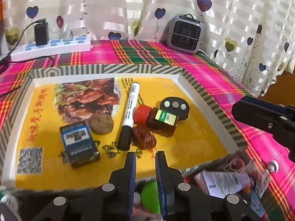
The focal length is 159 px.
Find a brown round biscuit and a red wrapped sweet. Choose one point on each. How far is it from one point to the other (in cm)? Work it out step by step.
Brown round biscuit: pixel (101, 123), depth ≈ 19.1 cm
Red wrapped sweet: pixel (144, 138), depth ≈ 18.9 cm
Gap across the image ≈ 5.5 cm
Depth gap = 19.1 − 18.9 = 0.2 cm
Total distance = √(gap across the image² + depth gap²) = √(5.5² + 0.2²) = 5.5 cm
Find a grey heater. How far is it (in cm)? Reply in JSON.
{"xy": [185, 33], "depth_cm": 48.7}
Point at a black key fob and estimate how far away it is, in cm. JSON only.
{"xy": [175, 107], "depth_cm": 24.4}
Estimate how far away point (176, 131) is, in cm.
23.4
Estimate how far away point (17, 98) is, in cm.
18.6
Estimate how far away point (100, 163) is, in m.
0.17
